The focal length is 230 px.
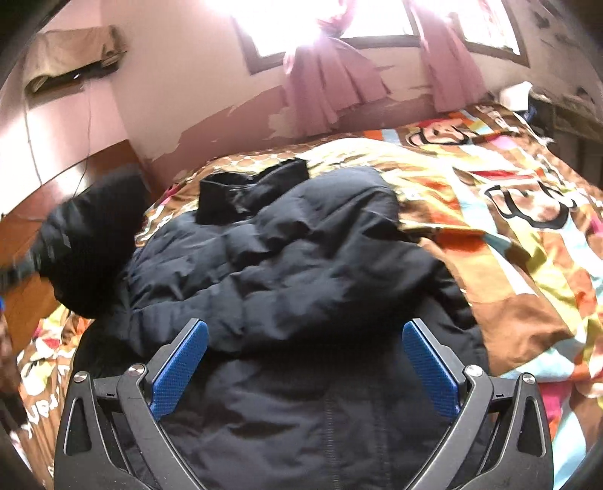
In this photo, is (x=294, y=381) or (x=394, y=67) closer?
(x=294, y=381)

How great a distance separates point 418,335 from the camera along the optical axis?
0.304 feet

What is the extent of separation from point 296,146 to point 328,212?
0.871 metres

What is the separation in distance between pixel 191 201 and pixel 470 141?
3.691 feet

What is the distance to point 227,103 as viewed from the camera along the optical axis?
1030 mm

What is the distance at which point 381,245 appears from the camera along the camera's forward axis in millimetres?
197

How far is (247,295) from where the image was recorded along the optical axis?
0.224 metres

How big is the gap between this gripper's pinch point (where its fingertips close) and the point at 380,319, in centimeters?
7.8

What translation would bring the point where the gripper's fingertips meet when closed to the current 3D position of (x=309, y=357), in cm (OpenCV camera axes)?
(0.6, 5.0, 5.5)

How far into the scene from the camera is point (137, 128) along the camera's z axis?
1.078 meters

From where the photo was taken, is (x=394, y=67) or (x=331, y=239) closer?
(x=331, y=239)

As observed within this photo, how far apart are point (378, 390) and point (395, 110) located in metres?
1.213

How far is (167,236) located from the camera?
41.8 cm

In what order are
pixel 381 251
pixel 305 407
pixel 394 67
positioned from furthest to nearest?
pixel 394 67, pixel 381 251, pixel 305 407

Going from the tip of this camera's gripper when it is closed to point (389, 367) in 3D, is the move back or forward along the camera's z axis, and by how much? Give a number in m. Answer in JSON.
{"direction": "forward", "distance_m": 0.025}

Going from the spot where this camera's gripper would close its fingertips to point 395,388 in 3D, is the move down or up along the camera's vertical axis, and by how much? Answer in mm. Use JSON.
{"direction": "down", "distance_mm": 61}

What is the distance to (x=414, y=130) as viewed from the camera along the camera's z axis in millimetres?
826

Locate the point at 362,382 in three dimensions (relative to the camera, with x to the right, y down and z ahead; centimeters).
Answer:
(4.6, 9.5, 15.1)

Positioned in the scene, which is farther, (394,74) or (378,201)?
(394,74)

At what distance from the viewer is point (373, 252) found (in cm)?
19.3

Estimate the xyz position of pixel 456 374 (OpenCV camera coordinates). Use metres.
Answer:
(0.056, 0.043, 0.062)

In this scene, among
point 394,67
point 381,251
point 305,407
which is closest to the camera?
point 305,407

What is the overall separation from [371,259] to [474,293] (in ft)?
0.395

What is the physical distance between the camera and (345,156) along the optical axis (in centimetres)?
50.2

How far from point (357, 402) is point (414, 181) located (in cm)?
35.5

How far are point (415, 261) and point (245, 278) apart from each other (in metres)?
0.163

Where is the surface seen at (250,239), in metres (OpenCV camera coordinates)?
(-0.063, -0.018, 0.281)
